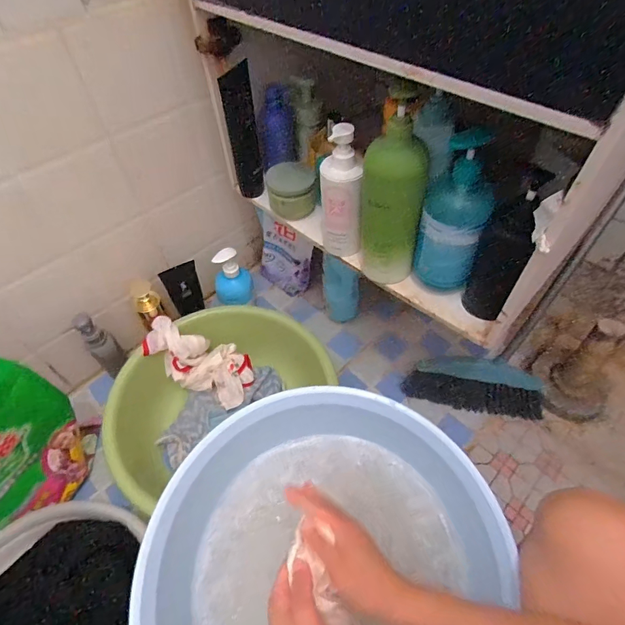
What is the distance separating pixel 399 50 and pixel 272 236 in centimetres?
62.3

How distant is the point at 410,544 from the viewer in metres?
0.487

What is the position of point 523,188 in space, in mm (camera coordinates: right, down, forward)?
(233, -137, 425)

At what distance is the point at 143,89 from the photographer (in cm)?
65.4

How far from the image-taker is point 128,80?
2.065ft

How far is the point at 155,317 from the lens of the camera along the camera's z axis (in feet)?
2.712

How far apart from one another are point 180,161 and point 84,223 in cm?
21.9

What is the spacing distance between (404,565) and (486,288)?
370 millimetres

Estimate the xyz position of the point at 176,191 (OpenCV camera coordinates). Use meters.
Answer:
(-0.284, -0.252, 0.806)

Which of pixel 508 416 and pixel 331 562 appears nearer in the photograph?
pixel 331 562

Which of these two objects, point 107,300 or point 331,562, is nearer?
point 331,562

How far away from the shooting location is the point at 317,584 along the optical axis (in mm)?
373

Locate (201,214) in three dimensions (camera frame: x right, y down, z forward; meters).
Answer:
(-0.253, -0.225, 0.880)

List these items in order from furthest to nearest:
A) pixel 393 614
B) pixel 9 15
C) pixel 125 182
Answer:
pixel 125 182, pixel 9 15, pixel 393 614

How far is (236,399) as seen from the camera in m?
0.784

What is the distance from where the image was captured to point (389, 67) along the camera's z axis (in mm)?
390

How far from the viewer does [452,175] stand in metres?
0.472

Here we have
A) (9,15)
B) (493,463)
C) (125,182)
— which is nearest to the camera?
(9,15)

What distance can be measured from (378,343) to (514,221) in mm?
515

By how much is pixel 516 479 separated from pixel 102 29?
3.473 ft

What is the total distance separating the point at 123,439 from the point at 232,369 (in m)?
0.231

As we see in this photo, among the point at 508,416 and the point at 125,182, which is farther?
the point at 508,416

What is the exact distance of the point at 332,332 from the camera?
1.009 m
